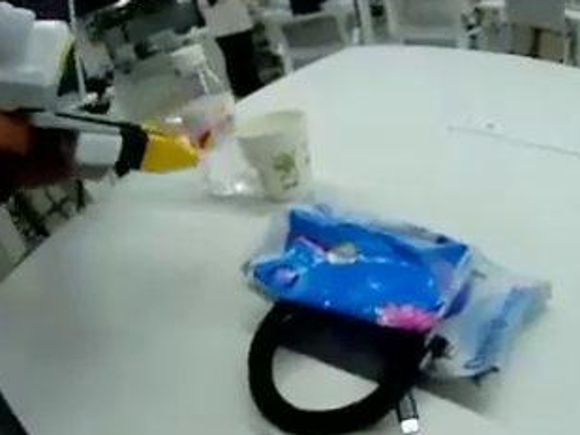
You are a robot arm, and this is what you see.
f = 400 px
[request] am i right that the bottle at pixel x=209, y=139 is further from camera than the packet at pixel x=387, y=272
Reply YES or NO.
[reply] YES
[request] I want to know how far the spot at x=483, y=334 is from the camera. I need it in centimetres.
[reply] 22.1 cm
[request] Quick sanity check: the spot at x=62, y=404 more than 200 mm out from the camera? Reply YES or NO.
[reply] YES
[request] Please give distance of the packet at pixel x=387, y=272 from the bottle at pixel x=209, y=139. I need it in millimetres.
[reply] 262 mm
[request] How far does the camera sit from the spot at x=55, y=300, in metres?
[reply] 0.389 m
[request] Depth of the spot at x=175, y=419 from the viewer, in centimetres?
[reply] 23.3 cm
